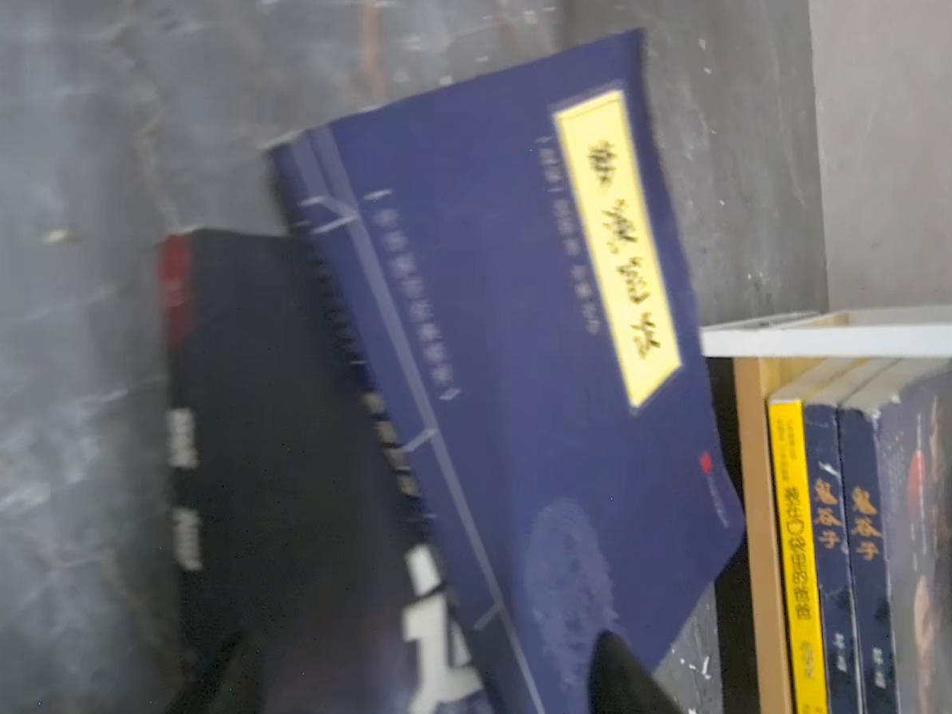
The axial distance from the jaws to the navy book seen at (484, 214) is 0.074 m.
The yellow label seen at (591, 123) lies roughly 0.141 m from the fingertips.
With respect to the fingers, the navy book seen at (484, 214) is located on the right.
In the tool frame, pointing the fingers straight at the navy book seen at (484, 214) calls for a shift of 0.012 m to the right and 0.055 m up.
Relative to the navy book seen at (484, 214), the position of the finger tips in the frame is lower.
